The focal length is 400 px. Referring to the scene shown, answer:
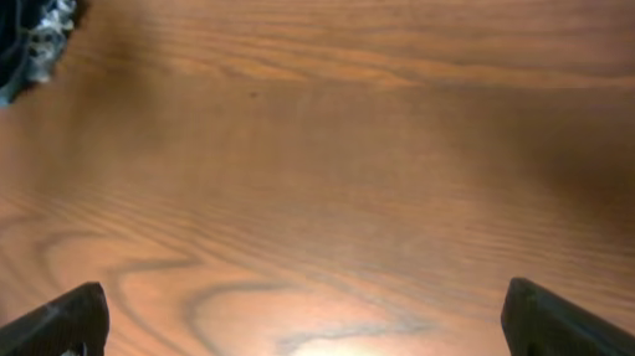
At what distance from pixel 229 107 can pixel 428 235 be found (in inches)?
8.64

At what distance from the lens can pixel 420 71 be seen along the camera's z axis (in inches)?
13.02

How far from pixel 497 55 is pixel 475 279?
0.559 feet

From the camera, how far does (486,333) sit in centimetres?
26.9

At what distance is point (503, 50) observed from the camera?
312 millimetres

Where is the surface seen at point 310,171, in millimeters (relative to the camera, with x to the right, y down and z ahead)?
(-7, -5, 341)

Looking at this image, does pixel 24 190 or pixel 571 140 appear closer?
pixel 571 140

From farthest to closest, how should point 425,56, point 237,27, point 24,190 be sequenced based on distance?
point 24,190 → point 237,27 → point 425,56

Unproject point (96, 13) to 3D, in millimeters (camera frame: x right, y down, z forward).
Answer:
(-286, -214, 502)

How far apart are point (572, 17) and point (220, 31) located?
31.6cm

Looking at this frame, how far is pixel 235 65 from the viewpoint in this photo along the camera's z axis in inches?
15.72

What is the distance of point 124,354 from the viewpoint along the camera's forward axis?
0.356m

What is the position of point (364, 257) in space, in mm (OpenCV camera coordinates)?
(35, 60, 308)

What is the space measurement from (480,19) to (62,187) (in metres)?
0.455

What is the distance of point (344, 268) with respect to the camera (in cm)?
31.1

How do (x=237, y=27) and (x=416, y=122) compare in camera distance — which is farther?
(x=237, y=27)

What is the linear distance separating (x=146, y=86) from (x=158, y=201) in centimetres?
13.8

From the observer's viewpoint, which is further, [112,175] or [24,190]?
[24,190]

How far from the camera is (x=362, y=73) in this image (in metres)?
0.348

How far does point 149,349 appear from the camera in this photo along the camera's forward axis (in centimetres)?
34.8

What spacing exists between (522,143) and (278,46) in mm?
231

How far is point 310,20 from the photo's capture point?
1.253 ft

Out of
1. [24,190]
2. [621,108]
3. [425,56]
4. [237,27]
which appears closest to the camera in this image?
[621,108]
